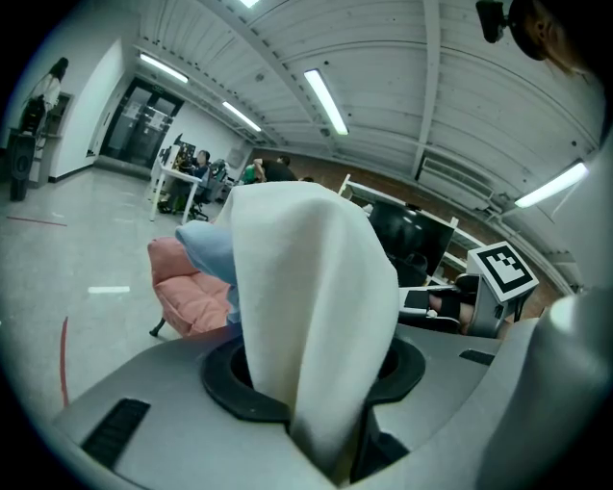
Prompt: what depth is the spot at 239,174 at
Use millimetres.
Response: 4685

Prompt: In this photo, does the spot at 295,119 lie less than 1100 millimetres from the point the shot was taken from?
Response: No

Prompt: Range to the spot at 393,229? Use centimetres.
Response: 196.2

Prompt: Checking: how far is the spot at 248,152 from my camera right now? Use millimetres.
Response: 4456

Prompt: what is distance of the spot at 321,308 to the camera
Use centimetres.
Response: 7.6

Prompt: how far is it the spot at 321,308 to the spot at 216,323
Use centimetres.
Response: 57.1

